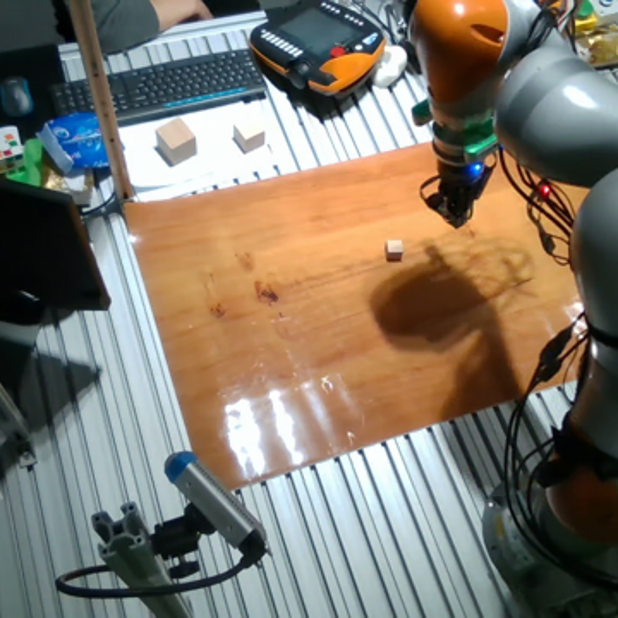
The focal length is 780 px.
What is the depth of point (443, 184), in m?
1.25
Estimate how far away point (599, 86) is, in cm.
86.8
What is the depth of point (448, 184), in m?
1.24
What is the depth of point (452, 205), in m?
1.31
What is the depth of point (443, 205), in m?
1.26
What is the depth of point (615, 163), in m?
0.87
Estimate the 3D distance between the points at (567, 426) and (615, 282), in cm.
26.2
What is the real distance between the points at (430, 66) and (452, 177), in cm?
22.0
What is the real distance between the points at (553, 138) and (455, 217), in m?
0.45
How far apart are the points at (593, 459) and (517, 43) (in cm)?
54.1
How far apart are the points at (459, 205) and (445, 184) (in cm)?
5.5
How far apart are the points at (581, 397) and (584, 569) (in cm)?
34.3
